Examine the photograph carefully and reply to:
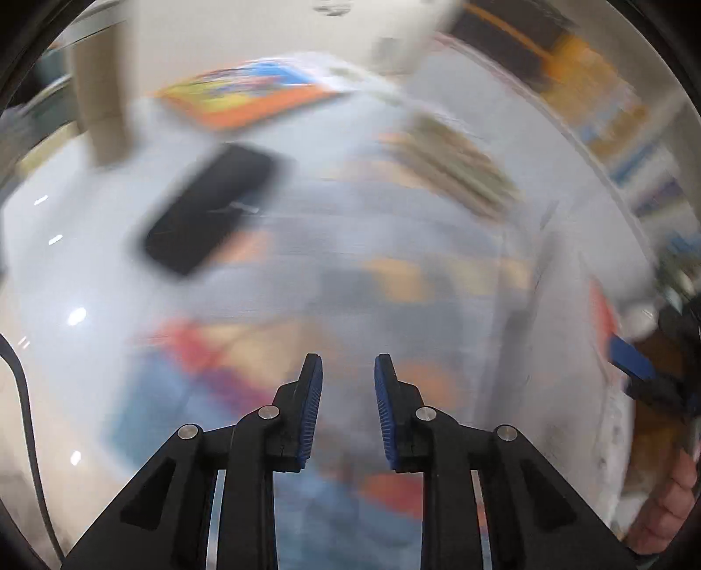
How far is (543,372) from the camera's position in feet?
0.851

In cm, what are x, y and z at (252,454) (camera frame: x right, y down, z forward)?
(-2.5, 4.3, 5.9)

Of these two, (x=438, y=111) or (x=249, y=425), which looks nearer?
(x=249, y=425)

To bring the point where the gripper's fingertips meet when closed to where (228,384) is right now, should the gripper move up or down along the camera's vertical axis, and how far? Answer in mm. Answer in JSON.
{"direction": "down", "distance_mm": 26}

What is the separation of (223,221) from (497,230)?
0.352 m

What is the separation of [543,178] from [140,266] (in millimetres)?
737

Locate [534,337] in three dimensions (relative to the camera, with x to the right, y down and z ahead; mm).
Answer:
(235, 57, 277)

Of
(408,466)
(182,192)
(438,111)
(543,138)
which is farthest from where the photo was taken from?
(438,111)

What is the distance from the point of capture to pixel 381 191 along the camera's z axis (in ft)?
0.928

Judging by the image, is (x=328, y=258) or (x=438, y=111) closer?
(x=328, y=258)

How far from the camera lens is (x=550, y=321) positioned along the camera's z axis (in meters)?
0.304

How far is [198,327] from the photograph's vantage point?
0.167m

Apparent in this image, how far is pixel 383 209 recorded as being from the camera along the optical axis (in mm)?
270

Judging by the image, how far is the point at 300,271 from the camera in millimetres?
210

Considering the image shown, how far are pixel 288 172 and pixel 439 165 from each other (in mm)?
193

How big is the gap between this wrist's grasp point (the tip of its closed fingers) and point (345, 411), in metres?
0.066

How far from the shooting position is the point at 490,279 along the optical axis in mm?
287

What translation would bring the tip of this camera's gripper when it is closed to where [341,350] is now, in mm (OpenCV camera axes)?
(-4, 8, 63)

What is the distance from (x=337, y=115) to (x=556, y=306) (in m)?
0.442

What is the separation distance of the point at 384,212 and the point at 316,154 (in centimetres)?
10.8

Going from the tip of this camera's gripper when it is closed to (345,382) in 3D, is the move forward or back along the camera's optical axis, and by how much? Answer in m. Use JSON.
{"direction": "forward", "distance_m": 0.054}

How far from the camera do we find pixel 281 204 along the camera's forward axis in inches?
9.21

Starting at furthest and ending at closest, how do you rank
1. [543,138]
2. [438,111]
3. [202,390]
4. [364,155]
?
[438,111]
[543,138]
[364,155]
[202,390]

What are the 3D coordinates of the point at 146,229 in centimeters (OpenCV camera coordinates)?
(-17.6, -5.4, 18.3)

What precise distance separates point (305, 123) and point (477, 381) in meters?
0.367

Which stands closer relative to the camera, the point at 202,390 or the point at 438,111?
the point at 202,390

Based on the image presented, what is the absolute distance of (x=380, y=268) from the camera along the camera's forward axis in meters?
0.237
